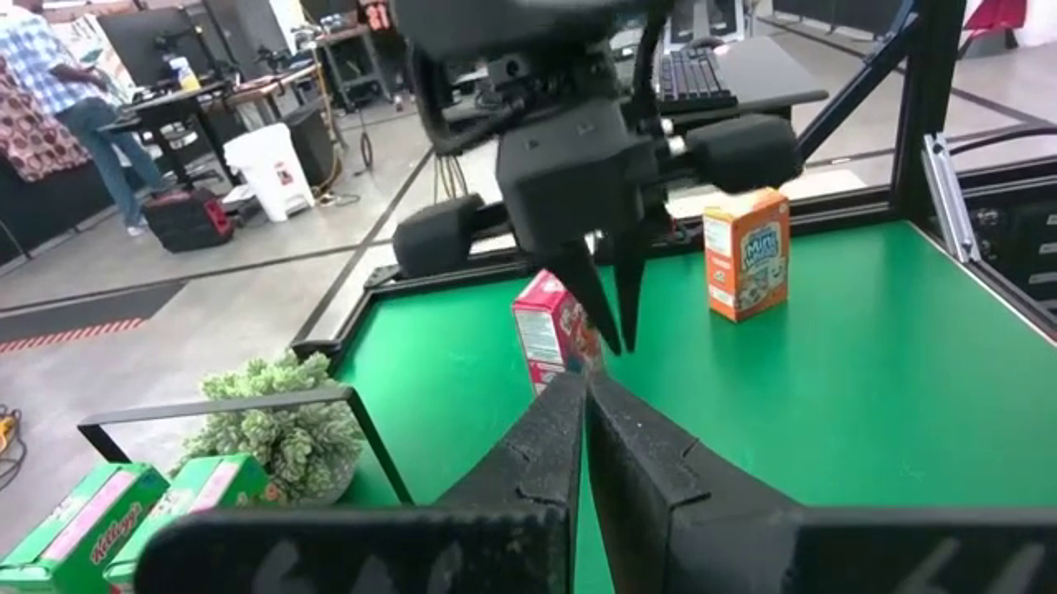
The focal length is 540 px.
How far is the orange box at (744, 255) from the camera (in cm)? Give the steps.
True size ≈ 8.3 cm
Opposite edges: (706, 255), (786, 255)
Apparent size = 786 - 706 = 80 px
Depth = focal length × true size / apparent size = 540 × 8.3 / 80 = 56.0 cm
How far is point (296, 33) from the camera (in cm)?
486.3
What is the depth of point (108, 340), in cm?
292.9
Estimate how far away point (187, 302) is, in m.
3.117
